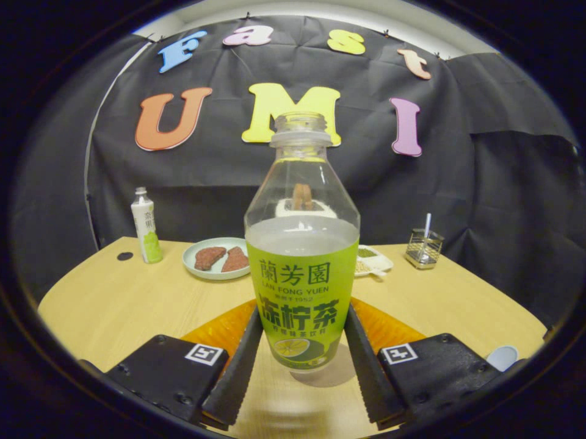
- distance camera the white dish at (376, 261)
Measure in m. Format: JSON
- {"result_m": 0.442}
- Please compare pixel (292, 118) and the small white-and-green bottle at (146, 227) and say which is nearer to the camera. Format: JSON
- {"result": "pixel (292, 118)"}
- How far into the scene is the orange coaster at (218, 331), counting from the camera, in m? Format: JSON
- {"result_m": 0.092}
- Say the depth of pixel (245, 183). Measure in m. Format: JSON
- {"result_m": 0.583}
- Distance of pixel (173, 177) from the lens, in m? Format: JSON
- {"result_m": 0.544}
